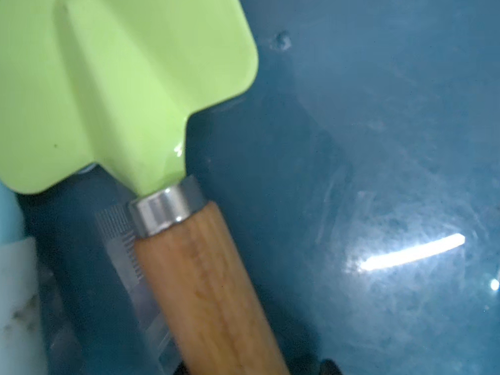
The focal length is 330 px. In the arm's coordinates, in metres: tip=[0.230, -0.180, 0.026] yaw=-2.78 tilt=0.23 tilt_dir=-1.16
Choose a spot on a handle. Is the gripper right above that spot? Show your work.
Handle: at (189, 259)
Where the gripper would land: (263, 349)
Gap right in the image ≈ -0.015 m
Gap up in the image ≈ 0.036 m
Image right, in the arm's axes = (cos(yaw), sin(yaw)) = (cos(-2.78), sin(-2.78)) = (-0.935, -0.354)
Image up, in the arm's axes = (-sin(yaw), cos(yaw)) = (0.354, -0.935)
Move = gap right × image right + gap up × image up = -0.015 × (-0.935, -0.354) + 0.036 × (0.354, -0.935) = (0.027, -0.028) m
New position = tip + move = (0.230, -0.180) + (0.027, -0.028) = (0.257, -0.208) m
Length of the move = √(0.027² + (-0.028)²) = 0.039 m
Lined up (within 0.02 m)? 0.039 ≥ 0.02, so no
